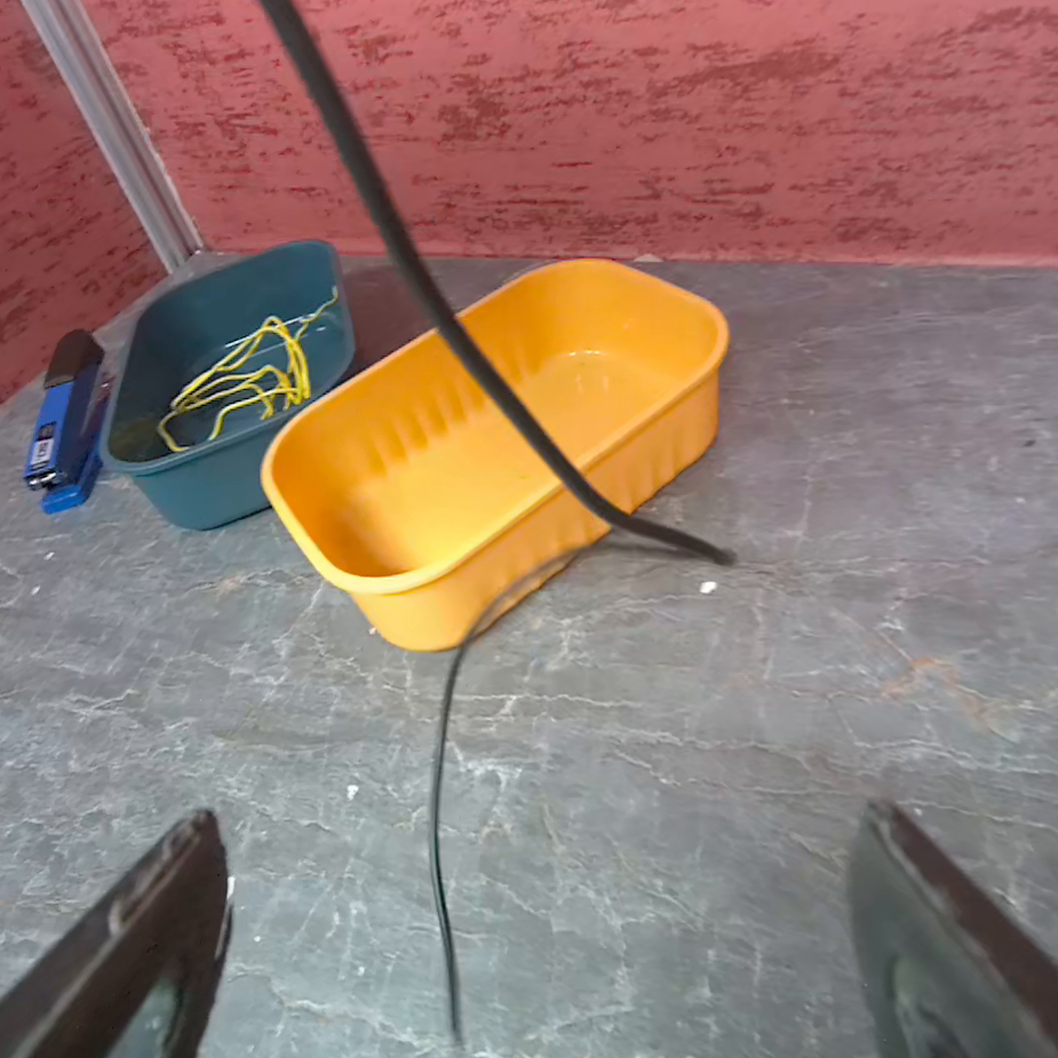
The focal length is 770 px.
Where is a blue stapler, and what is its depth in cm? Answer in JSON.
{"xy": [62, 447], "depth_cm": 54.8}
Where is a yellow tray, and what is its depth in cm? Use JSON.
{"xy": [420, 504], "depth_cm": 45.7}
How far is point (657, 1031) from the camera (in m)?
0.247
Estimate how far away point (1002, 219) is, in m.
0.503
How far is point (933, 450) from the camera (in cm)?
39.7
